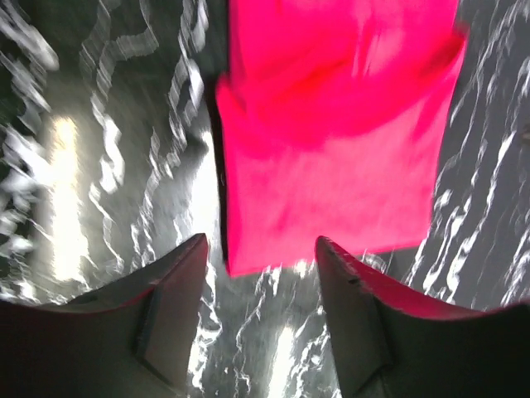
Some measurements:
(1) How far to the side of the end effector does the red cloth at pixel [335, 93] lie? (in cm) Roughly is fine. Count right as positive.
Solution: +6
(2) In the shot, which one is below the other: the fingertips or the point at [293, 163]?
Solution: the fingertips
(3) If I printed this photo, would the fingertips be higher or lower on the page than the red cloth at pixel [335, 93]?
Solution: lower
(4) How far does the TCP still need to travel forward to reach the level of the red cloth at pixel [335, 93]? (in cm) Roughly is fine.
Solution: 16
